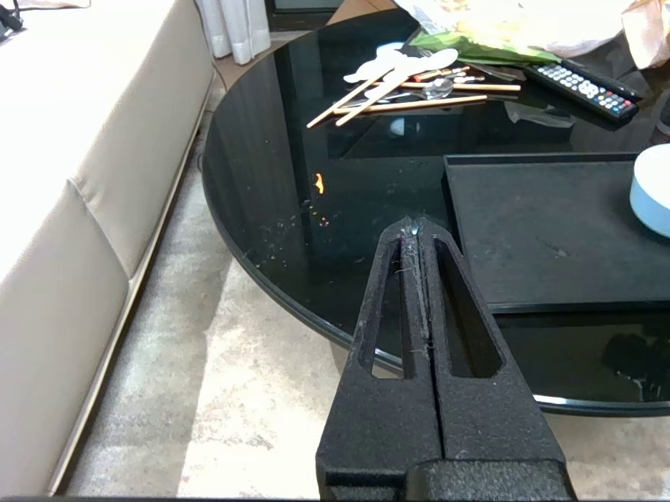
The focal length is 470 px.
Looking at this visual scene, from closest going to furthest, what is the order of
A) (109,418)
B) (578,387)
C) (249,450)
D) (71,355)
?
(578,387) → (71,355) → (249,450) → (109,418)

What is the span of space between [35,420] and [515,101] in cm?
82.0

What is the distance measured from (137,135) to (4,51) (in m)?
0.330

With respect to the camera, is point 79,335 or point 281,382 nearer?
point 79,335

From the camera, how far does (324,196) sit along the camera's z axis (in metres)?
0.571

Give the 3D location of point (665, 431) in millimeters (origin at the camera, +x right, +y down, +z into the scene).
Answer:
(575, 315, 755)

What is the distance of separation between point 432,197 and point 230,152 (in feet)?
0.929

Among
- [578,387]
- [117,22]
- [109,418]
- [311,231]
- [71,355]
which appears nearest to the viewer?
[578,387]

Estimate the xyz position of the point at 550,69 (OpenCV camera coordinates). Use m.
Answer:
(0.352, -0.295, 0.736)

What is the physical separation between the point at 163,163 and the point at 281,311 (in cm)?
40.4

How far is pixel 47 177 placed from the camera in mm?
703

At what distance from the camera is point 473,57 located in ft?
2.600

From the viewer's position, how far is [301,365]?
0.921 m

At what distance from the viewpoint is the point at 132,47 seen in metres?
0.964

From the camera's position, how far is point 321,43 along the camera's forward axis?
90.3cm

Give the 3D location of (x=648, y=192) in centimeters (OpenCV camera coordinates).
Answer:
(31.6, -5.9, 44.3)

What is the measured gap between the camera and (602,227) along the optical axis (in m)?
0.491

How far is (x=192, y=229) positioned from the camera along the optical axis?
1.217 m

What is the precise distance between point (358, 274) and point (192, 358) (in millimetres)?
601

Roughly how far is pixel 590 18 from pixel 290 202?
2.002ft

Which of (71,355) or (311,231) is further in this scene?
(71,355)

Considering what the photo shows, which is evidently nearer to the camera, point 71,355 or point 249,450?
point 71,355

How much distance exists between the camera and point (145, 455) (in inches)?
32.71
